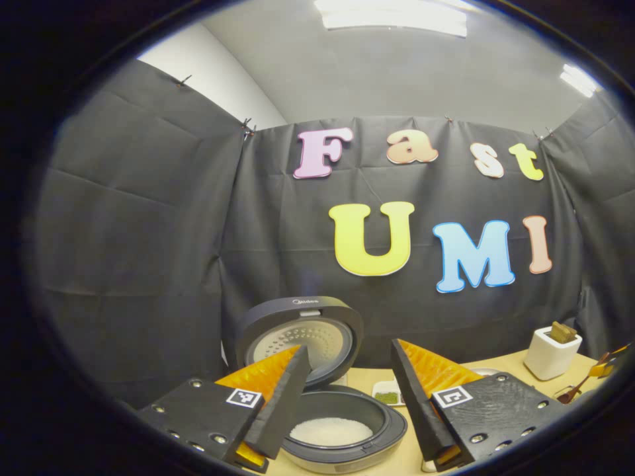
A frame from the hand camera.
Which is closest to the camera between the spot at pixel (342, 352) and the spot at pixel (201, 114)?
The spot at pixel (342, 352)
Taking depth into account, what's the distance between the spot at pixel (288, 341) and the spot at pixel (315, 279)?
0.516 meters
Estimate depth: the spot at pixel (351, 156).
0.952 meters
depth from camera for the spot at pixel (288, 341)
0.321 meters
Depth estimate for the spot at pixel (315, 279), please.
0.835 meters
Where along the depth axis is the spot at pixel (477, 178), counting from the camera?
0.748 meters
